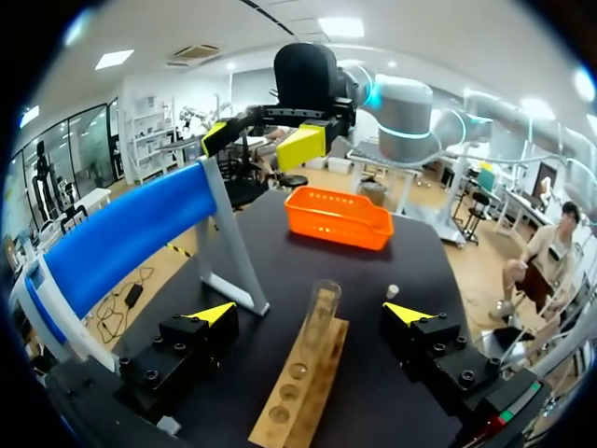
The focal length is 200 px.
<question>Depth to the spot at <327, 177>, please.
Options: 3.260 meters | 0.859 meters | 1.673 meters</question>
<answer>3.260 meters</answer>
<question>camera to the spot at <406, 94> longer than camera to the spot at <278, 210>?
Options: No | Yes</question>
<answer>No</answer>
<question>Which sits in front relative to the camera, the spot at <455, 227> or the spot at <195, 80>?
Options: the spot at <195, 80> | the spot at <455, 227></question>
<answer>the spot at <455, 227></answer>
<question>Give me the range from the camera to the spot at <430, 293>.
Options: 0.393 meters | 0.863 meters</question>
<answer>0.393 meters</answer>
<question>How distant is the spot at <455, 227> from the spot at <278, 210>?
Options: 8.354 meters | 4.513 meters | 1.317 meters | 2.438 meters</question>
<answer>2.438 meters</answer>
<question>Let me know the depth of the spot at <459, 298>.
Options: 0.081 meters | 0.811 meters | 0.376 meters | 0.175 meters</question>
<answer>0.376 meters</answer>
